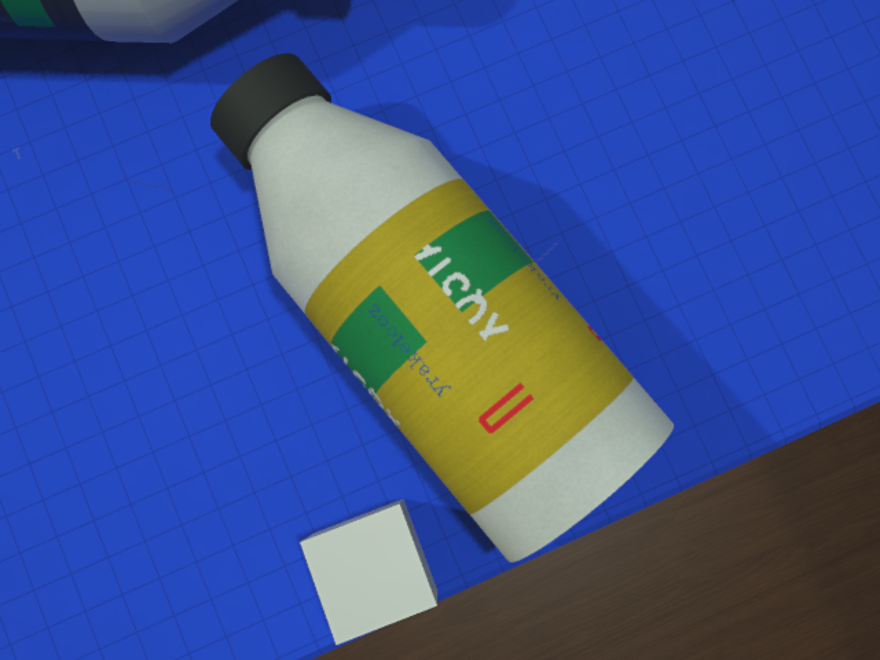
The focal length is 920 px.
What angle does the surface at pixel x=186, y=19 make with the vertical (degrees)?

8

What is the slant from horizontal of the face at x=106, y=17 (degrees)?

81

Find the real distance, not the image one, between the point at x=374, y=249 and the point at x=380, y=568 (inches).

3

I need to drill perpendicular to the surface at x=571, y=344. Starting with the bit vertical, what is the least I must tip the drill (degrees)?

39

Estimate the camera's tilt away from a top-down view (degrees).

7

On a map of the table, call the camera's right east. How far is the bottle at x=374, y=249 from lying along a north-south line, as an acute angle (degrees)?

40

